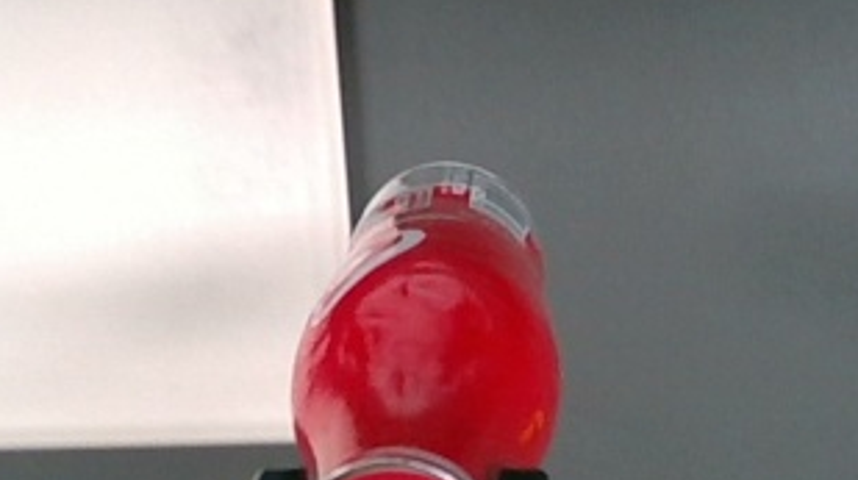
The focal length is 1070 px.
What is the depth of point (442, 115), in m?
0.542
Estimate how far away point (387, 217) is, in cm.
24.4
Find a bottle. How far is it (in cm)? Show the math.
Position in the image: (426, 364)
Opposite edges: (297, 439), (547, 442)
Apparent span = √((547 - 297)² + (442 - 439)²) = 250 px
Physical span ≈ 4.2 cm
Depth = focal length × physical span / apparent span = 1070 × 4.2 / 250 = 18.0 cm
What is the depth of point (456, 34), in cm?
53.8
